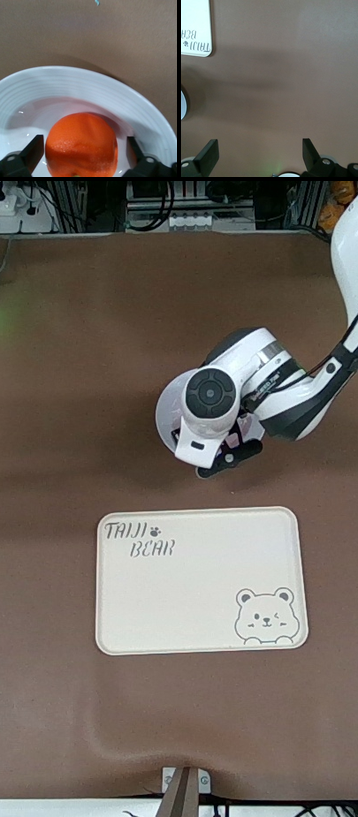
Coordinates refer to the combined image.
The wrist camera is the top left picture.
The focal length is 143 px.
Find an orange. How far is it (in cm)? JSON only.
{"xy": [81, 143], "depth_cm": 11.7}
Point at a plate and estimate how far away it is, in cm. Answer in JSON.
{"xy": [86, 88], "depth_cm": 12.4}
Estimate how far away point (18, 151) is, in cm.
12.2
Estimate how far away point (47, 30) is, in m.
0.129
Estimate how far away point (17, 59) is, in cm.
14.6
